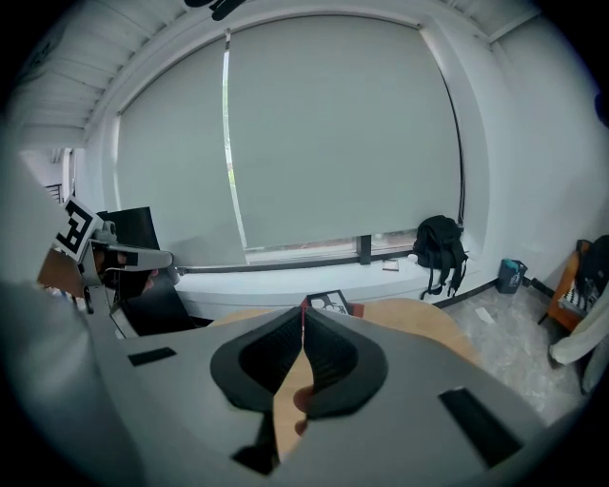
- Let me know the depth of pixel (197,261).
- Roughly 99.2 cm.
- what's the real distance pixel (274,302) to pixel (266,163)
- Roughly 83.4 cm.
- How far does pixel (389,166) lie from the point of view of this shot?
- Roughly 76.3 cm.
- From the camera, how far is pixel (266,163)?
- Roughly 78.2 cm.
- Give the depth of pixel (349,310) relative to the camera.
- Roughly 47.5 cm.
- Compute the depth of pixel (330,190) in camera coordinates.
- Roughly 82.0 cm.
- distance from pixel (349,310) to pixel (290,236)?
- Roughly 57.0 cm.
